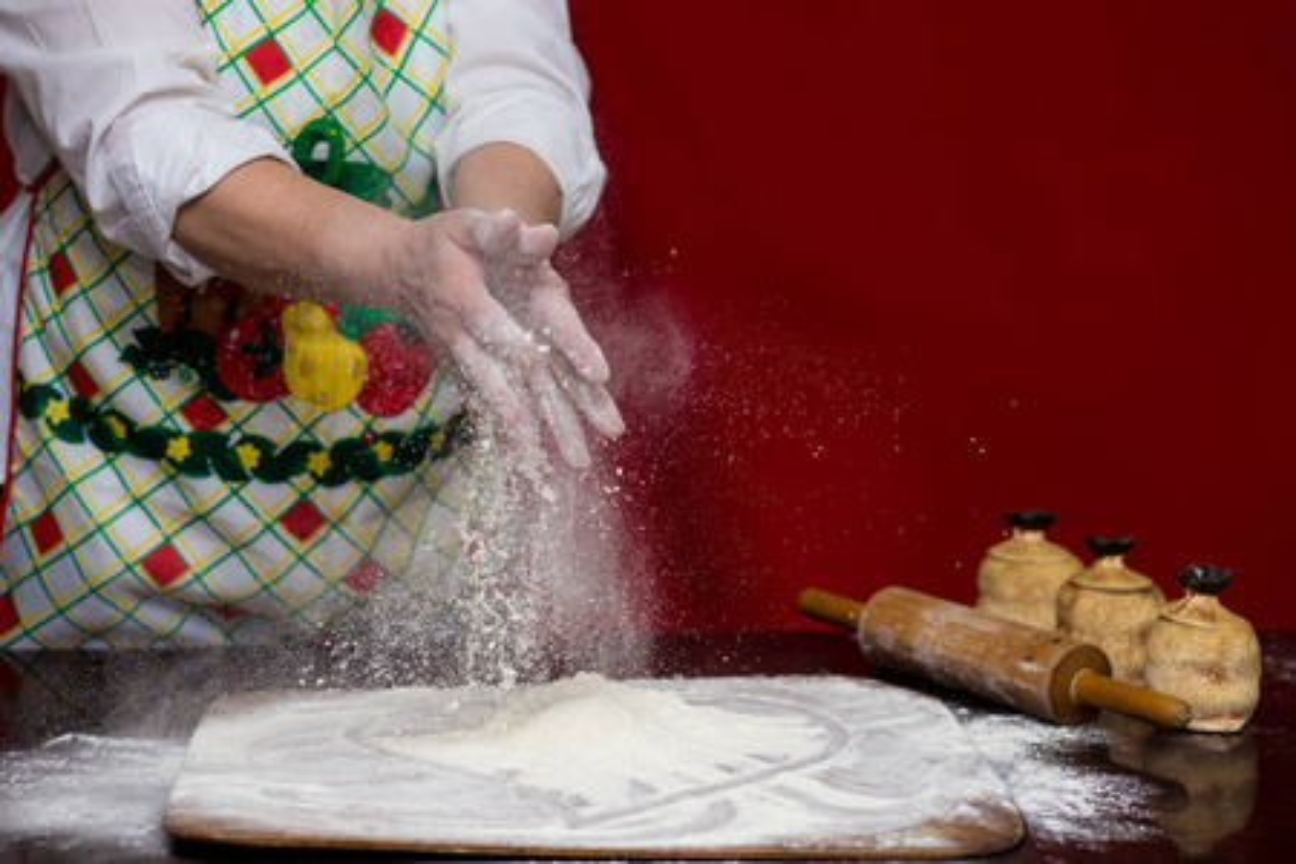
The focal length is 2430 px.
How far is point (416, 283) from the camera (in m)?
2.153
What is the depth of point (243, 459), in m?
2.484
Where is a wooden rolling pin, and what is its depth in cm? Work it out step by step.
Position in the image: (992, 658)
Opposite edges: (799, 600), (1190, 718)
Span in pixels = sqrt((1190 - 799)^2 + (718 - 600)^2) = 408 px
True span ≈ 37.0 cm
Depth = focal length * true span / span in pixels = 2430 * 37.0 / 408 = 220.4 cm
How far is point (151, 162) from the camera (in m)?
2.232
